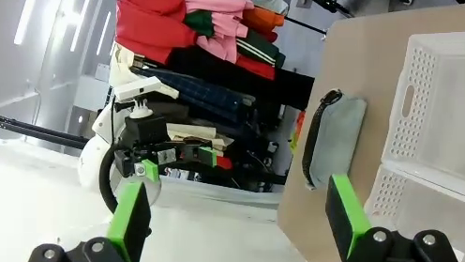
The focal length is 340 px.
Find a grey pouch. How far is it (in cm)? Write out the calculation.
Pixel: (332, 136)
Edges: (318, 187), (344, 94)
Span in pixels = sqrt((344 - 318)^2 + (187 - 94)^2) = 97 px
Real span ≈ 20.4 cm
Distance = focal length * real span / span in pixels = 340 * 20.4 / 97 = 71.5 cm
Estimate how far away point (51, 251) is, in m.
0.093
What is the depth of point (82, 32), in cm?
457.6
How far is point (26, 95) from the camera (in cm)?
307.3
